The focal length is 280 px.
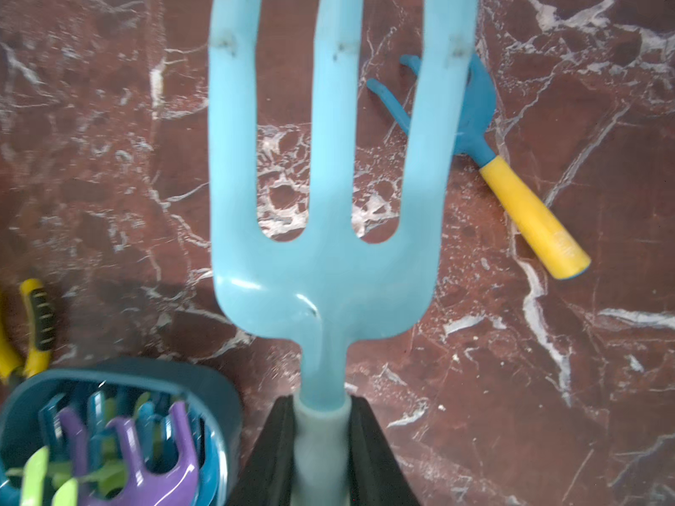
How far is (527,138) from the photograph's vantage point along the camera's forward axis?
0.813 feet

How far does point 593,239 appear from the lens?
246mm

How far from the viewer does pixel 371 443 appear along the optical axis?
72 millimetres

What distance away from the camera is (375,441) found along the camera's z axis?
74mm

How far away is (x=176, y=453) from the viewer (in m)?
0.199

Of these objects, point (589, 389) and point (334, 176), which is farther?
point (589, 389)

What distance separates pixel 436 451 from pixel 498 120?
0.864 ft

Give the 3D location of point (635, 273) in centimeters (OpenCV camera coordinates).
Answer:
(23.8, 1.5, 24.6)

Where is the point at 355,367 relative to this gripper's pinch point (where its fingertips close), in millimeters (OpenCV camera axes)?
(20, 41, 149)

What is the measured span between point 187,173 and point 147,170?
0.126ft

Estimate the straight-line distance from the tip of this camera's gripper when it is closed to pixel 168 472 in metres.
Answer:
0.175

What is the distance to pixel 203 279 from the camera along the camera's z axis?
24.7 cm

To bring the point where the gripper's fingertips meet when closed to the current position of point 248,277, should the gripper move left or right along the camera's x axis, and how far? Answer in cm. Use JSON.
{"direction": "left", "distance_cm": 1.8}

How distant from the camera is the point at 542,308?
24.6 centimetres

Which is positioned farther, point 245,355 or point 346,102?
point 245,355

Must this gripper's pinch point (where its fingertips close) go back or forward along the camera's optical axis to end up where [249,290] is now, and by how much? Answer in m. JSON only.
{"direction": "back", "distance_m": 0.020}

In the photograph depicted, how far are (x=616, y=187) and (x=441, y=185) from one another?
26.3 centimetres

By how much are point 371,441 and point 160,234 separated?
25.1cm

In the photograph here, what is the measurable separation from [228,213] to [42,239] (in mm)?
304

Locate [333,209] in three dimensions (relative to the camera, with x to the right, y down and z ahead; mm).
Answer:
(-2, -11, 77)

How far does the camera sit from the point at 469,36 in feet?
0.225

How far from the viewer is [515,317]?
0.805 feet

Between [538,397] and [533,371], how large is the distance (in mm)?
20

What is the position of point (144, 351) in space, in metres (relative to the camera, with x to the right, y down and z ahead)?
(-0.174, 0.083, 0.246)

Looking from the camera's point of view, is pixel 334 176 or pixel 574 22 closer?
pixel 334 176
